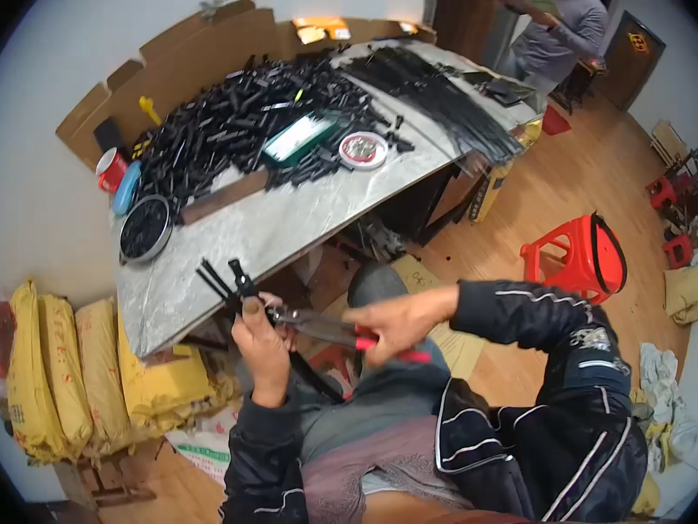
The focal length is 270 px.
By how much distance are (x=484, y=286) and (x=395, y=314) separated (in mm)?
103

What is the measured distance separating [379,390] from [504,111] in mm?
789

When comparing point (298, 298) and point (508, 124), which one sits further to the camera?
point (298, 298)

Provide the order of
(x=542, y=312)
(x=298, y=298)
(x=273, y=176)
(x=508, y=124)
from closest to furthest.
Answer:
(x=542, y=312) < (x=273, y=176) < (x=508, y=124) < (x=298, y=298)

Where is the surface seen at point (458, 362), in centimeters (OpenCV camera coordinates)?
(48.8, 45.2, 107.2)

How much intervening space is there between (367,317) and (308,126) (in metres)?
0.395

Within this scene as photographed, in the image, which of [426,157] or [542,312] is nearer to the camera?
[542,312]

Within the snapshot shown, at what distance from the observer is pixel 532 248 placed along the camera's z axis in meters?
1.200

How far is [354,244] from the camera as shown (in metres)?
1.329

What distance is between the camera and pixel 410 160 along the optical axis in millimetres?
491

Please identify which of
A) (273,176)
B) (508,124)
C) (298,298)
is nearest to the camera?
(273,176)

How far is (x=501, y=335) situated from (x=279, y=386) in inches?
10.22

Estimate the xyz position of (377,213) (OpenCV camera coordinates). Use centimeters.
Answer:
(12.7, -21.8, 120.5)

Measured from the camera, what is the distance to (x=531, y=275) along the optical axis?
1.129 metres

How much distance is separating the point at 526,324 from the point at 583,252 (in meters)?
0.937

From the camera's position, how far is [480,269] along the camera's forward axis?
1248 mm

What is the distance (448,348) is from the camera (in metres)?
1.098

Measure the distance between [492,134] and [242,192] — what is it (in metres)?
0.555

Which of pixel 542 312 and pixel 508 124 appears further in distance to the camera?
pixel 508 124

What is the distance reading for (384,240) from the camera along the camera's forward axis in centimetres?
124.6

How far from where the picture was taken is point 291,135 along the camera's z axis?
1.570 feet

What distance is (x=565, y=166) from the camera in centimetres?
168.3

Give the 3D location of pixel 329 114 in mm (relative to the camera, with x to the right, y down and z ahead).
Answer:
(-44, -320, 521)
